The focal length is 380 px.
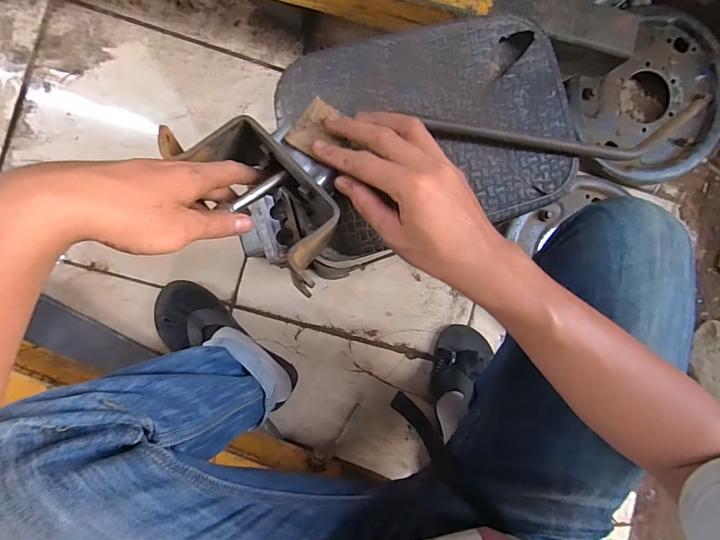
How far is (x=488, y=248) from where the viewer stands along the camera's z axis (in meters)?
0.265

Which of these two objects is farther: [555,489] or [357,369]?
[357,369]

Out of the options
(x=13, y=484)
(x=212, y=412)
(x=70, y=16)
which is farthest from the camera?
(x=70, y=16)

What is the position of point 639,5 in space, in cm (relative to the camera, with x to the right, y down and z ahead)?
(47.8, -45.3, 63.4)

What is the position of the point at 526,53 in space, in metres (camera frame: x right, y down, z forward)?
(0.163, -0.211, 0.364)

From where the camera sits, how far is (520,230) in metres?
0.638

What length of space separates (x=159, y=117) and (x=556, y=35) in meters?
0.603

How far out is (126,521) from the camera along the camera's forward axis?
222mm

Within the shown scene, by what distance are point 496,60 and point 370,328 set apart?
1.450 ft

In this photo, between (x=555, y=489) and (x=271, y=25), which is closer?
(x=555, y=489)

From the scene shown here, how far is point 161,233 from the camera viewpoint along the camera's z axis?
227 mm

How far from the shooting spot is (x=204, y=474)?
0.926 ft

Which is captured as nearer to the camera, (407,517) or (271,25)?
(407,517)

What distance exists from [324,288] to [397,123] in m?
0.404

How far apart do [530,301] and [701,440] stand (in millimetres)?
156

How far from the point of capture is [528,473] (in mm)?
360

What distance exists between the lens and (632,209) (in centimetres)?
34.1

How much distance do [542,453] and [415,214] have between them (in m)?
0.264

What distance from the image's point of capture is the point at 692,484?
0.248 metres

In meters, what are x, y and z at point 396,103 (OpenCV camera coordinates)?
(0.035, -0.159, 0.358)

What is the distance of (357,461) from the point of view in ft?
2.144

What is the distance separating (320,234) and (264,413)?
335mm

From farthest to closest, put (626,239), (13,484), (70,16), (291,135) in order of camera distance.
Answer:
(70,16) → (626,239) → (291,135) → (13,484)
